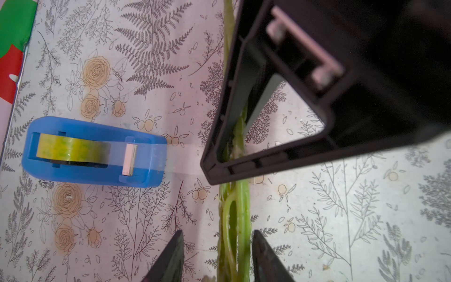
As viewed from the wrist camera, by how much is the grey fern-printed table covering located at column 124, row 62 above or below the gripper's line? Roughly is fine.
9 cm up
As viewed from the wrist camera, by how much is the yellowish roll located at column 58, row 148 above or below the gripper's line? Roughly is fine.
3 cm up
Sideways and up-down adjustment to point the claw at the blue tape dispenser located at column 74, row 151? Roughly is fine.
12 cm to the left, then 3 cm up
Would the gripper have to move left or right to meet the yellowish roll located at column 58, row 148?
left
